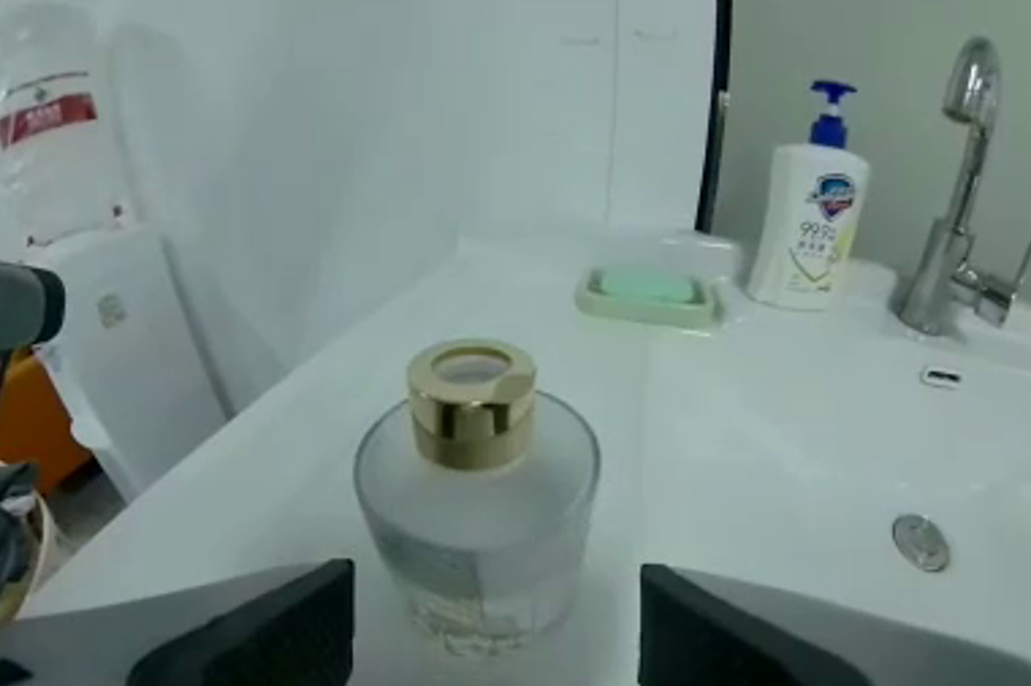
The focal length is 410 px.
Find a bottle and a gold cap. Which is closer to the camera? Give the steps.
Bottle: pixel (818, 196), depth: about 27.2 cm
Gold cap: pixel (473, 394), depth: about 9.2 cm
Depths: 9.2 < 27.2
Answer: gold cap
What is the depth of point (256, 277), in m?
0.707
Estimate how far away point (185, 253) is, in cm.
76.4
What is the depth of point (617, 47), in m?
0.340
